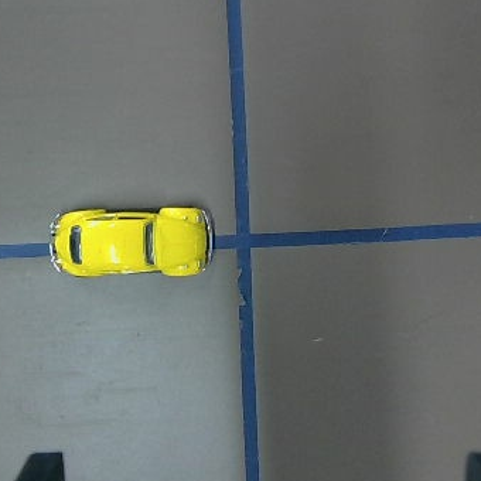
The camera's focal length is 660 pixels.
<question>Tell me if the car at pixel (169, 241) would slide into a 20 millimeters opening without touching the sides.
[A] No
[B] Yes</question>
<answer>A</answer>
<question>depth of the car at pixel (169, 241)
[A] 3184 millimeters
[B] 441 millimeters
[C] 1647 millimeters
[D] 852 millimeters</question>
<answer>B</answer>
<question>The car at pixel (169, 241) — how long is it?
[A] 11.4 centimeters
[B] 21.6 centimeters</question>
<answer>A</answer>
